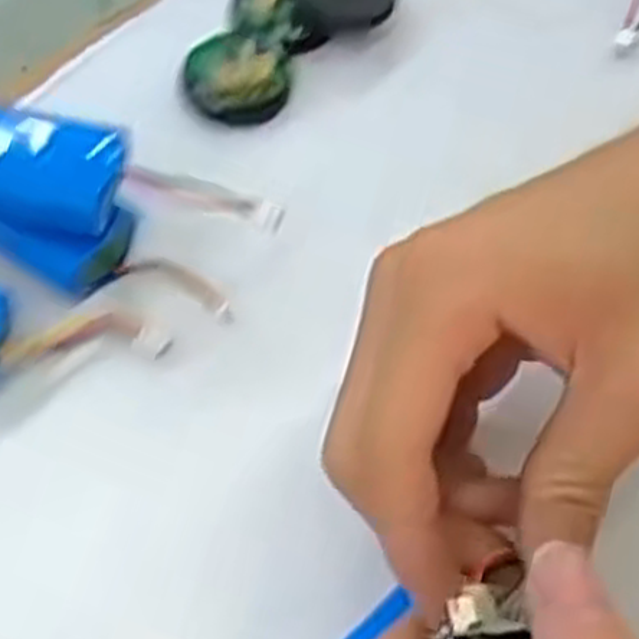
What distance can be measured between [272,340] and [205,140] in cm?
7.9

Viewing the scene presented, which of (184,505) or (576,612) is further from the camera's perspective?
(184,505)

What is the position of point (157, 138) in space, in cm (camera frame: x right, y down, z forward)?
(-5.5, -6.1, 36.0)

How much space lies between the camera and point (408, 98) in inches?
15.01

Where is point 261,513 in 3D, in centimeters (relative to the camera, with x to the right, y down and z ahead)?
(-1.8, 6.0, 33.4)

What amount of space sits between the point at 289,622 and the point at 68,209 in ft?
0.465

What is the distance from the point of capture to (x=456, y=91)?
386 millimetres

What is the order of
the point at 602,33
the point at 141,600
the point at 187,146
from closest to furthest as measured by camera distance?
the point at 141,600 < the point at 187,146 < the point at 602,33

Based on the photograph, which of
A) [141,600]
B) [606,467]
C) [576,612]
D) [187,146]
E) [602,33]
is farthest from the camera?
[602,33]

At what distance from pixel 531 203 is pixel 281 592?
146 millimetres

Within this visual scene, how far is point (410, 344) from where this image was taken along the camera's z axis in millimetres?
245

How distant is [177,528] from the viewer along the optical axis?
1.089 ft

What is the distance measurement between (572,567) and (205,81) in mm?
211

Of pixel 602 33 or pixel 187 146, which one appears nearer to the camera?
pixel 187 146

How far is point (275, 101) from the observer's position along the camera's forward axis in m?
0.370

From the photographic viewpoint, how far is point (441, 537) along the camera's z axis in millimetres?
257

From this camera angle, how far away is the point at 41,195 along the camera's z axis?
0.317 meters

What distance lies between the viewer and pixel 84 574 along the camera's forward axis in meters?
0.325

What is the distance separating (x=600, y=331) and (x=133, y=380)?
147 millimetres

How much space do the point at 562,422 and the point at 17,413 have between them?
0.536 ft

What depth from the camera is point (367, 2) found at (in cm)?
38.3

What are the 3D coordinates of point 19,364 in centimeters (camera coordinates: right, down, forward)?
(-9.1, 1.4, 32.4)
